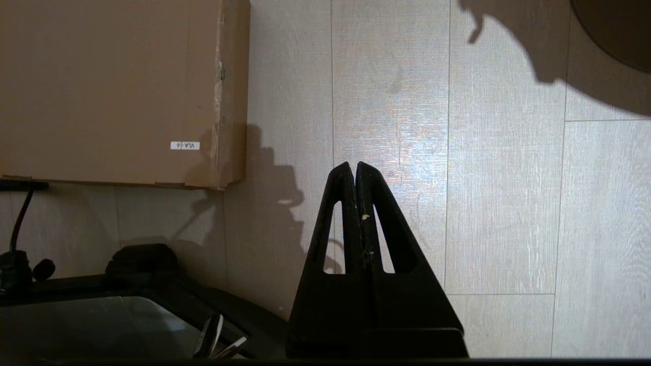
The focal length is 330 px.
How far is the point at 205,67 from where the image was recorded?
1.409 feet

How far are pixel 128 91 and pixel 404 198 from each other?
0.435 meters

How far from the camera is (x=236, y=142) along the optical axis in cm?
50.0

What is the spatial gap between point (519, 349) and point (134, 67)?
2.492 ft

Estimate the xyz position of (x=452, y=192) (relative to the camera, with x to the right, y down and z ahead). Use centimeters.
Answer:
(21.3, 1.5, 55.5)

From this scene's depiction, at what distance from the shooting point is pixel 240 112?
51.1cm

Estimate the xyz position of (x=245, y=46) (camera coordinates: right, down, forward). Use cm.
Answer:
(-12.9, -21.8, 51.3)

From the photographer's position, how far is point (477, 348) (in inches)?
22.92

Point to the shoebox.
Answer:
(111, 92)

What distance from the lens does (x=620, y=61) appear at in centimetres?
51.4

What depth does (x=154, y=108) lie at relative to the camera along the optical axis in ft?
1.376

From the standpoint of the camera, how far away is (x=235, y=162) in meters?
0.506

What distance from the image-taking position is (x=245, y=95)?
529 millimetres
